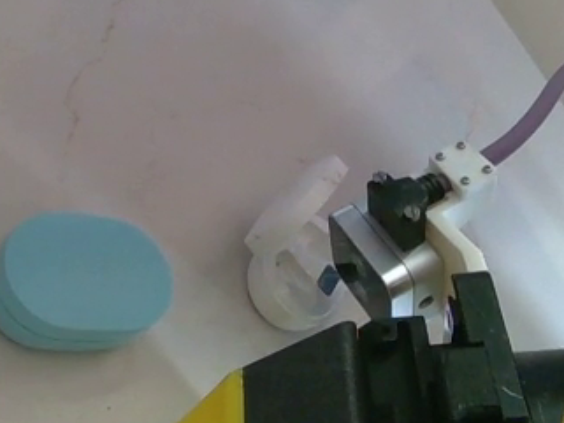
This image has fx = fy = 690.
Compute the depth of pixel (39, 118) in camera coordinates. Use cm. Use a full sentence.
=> The estimated depth of pixel (39, 118) from the camera is 25.8 centimetres.
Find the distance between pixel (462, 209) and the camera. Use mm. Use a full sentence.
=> The estimated depth of pixel (462, 209) from the camera is 244 millimetres.
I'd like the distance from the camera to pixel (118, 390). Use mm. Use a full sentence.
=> Along the camera's viewing axis, pixel (118, 390) is 228 millimetres out.
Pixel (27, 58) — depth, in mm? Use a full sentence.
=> From where the picture was taken, pixel (27, 58) is about 268 millimetres away.
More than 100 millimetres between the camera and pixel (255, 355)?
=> yes
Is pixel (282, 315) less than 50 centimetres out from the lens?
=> yes
